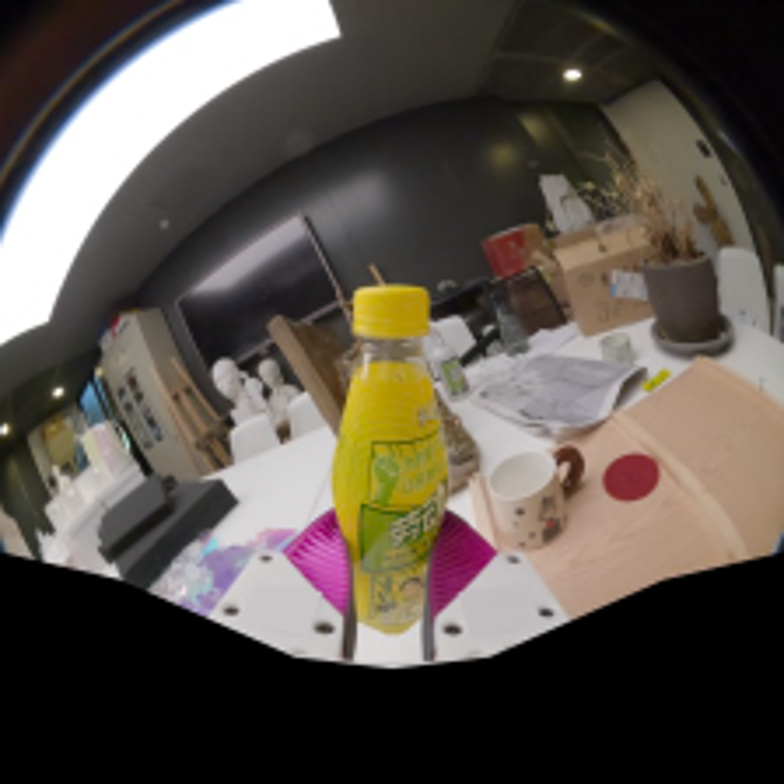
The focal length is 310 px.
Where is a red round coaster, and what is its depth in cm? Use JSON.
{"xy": [631, 477], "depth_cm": 30.2}
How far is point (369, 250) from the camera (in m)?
2.287
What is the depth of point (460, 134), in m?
1.941
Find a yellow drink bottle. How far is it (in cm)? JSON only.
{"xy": [390, 470], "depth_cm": 10.1}
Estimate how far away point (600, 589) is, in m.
0.203
